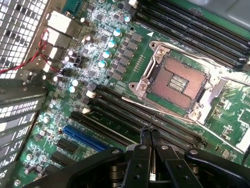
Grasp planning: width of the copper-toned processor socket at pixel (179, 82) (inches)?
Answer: About 2.2 in.
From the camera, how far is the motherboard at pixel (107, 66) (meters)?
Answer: I'd estimate 0.212 m.
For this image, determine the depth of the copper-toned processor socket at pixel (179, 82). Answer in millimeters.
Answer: 203 mm, roughly.
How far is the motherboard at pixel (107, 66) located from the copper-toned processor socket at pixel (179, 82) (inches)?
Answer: Looks like 3.5 in.
